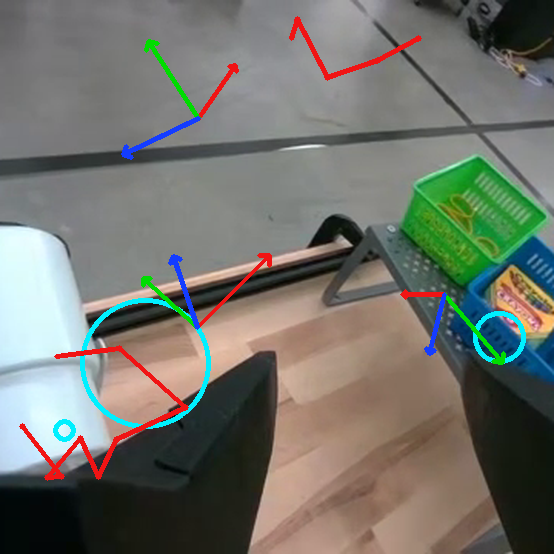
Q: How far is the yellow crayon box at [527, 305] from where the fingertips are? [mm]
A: Measured at the fingertips, my distance to the yellow crayon box at [527, 305] is 413 mm.
